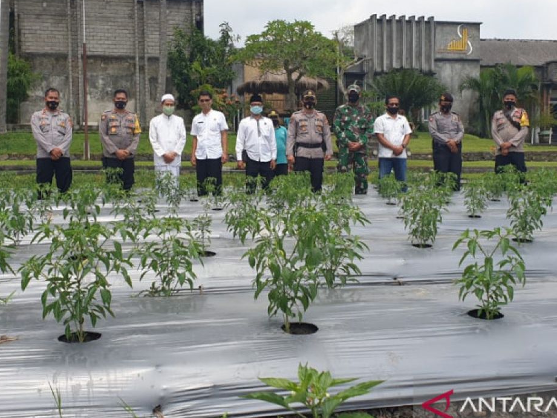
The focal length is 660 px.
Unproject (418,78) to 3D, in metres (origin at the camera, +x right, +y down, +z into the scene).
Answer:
(5.65, -5.26, 26.53)

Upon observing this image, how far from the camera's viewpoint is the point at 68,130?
24.7 ft

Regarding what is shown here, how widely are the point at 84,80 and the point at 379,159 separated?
568 inches

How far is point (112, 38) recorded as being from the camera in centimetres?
2695

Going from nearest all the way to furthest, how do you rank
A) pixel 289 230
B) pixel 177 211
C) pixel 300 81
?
pixel 289 230 → pixel 177 211 → pixel 300 81

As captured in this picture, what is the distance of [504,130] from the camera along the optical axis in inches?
350

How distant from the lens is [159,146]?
8.02 meters

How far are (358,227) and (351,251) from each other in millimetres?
3054

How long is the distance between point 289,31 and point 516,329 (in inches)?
853

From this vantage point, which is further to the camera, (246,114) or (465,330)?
(246,114)

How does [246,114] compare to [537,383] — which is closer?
[537,383]

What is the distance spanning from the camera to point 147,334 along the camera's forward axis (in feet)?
9.26

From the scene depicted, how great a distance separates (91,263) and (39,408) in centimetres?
68

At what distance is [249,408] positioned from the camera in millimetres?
2296

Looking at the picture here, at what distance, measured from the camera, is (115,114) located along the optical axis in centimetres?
780

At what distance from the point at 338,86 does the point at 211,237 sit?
23.8 meters

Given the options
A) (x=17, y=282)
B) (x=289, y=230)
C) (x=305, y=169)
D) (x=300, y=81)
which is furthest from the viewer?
(x=300, y=81)

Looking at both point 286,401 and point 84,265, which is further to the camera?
point 84,265

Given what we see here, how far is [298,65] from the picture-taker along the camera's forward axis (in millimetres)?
24345

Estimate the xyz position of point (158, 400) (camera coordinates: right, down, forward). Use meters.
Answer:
(-0.42, 0.67, 2.28)

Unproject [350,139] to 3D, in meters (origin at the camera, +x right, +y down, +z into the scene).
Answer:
(0.98, -0.95, 8.95)

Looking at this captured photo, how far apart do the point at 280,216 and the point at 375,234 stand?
221 cm

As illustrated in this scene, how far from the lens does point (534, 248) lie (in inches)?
191
